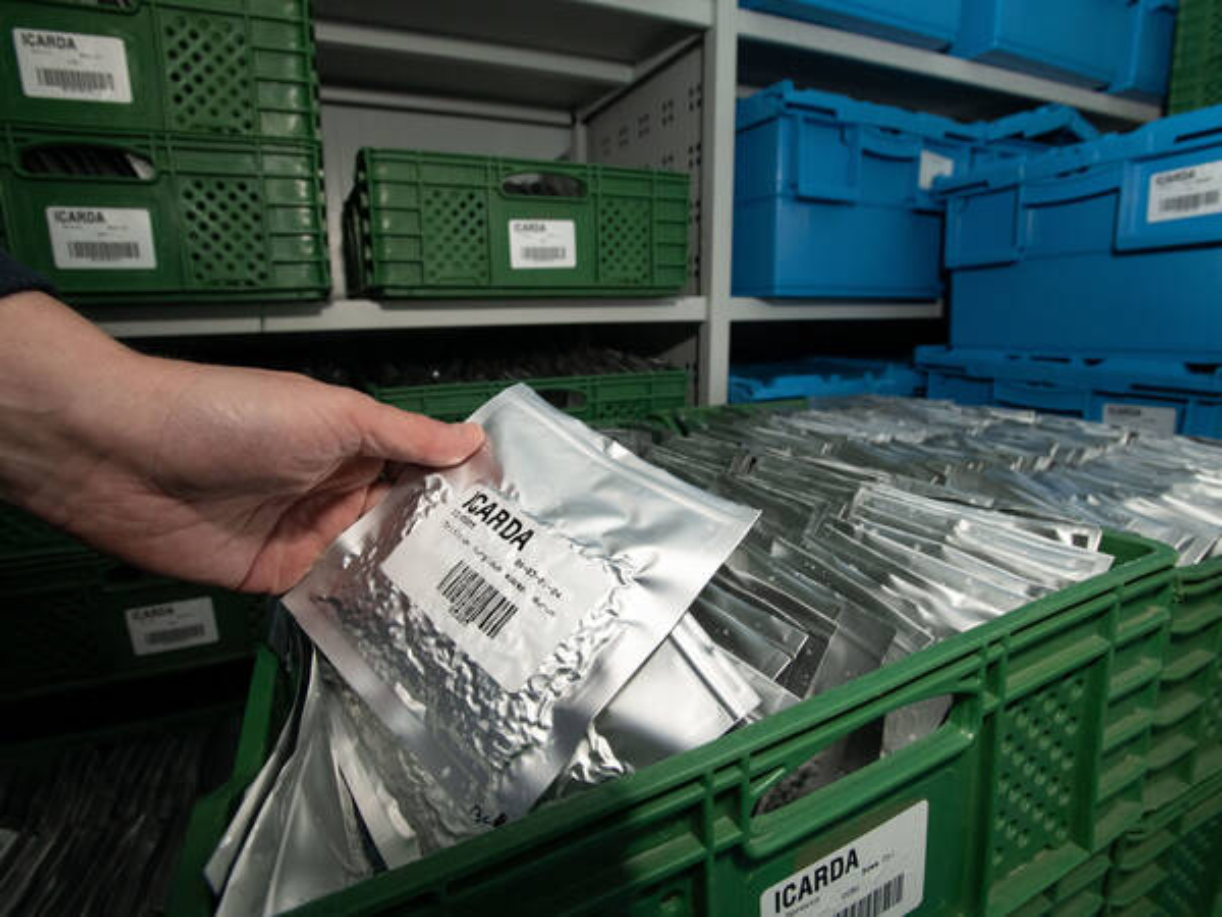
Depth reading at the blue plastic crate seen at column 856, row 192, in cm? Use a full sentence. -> The distance from the camera to the blue plastic crate seen at column 856, row 192 is 88.2 centimetres.
